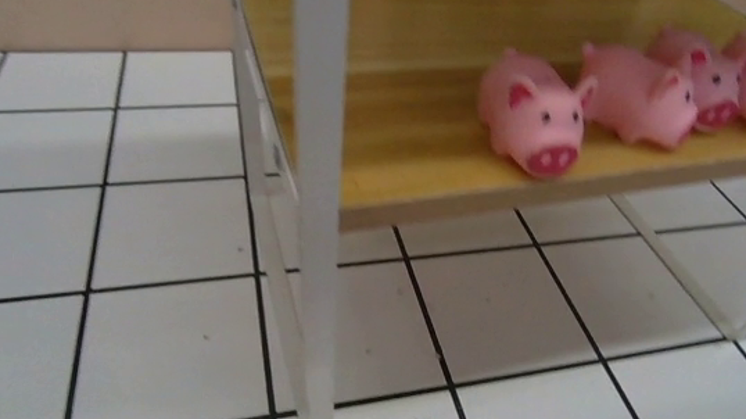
If the image centre were the origin and the x-axis pointed left, would the pink pig toy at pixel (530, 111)'s x value be negative or positive?
Negative.
A crop window starts centred on the image; to move it farther from the pink pig toy, should it slide right or left?
Left.
